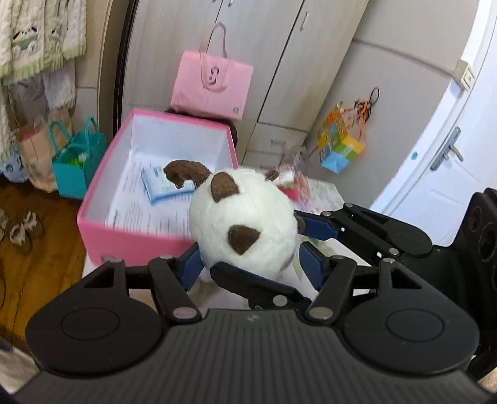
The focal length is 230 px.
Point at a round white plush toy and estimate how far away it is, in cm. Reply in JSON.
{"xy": [242, 224], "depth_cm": 12.7}
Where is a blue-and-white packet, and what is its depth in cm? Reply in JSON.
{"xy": [158, 186], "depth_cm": 39.7}
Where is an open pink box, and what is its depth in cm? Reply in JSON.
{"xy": [109, 236], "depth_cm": 21.3}
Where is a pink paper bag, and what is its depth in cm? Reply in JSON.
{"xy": [211, 84], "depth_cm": 89.1}
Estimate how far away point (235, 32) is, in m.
0.846
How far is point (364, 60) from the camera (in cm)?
94.0
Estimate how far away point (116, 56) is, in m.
0.937
